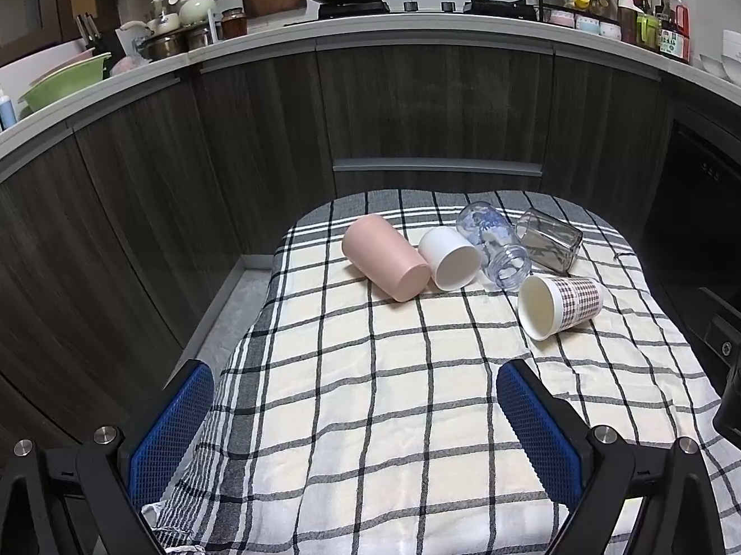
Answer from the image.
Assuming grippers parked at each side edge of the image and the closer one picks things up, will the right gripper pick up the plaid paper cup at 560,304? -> yes
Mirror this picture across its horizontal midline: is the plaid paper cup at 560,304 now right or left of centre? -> right
